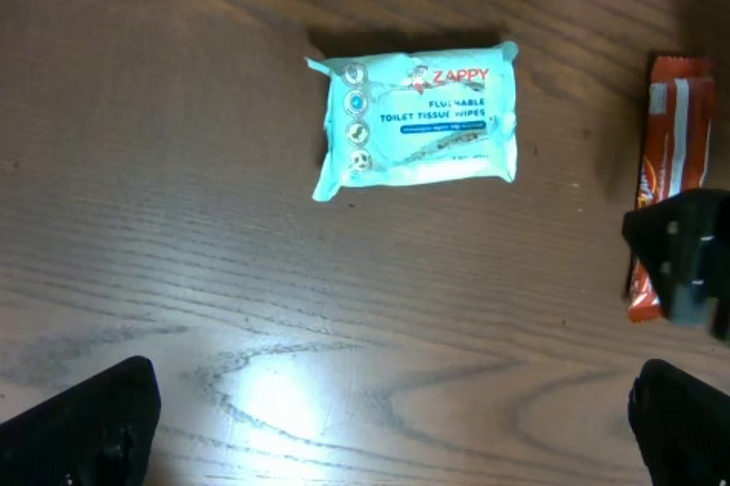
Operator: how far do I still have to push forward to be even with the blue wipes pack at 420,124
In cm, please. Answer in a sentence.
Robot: The forward offset of the blue wipes pack at 420,124 from the gripper's fingertips along the approach axis is 19.7cm.
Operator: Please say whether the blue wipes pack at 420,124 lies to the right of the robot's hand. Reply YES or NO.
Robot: YES
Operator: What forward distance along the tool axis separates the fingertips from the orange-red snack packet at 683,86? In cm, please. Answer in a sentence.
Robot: Measured along the approach axis, the fingertips are short of the orange-red snack packet at 683,86 by 27.2cm.
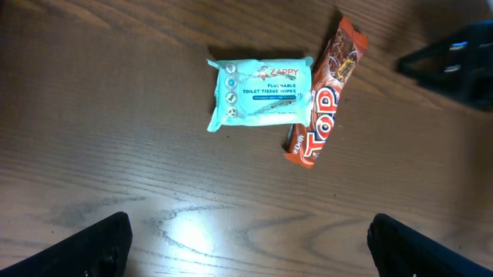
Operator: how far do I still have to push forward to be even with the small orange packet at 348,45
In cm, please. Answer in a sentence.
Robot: The forward offset of the small orange packet at 348,45 from the gripper's fingertips along the approach axis is 23.8cm.
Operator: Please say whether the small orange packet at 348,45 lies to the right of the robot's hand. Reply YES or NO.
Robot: YES
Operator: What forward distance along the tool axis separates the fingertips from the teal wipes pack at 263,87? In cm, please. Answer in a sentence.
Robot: Measured along the approach axis, the fingertips are short of the teal wipes pack at 263,87 by 20.0cm.
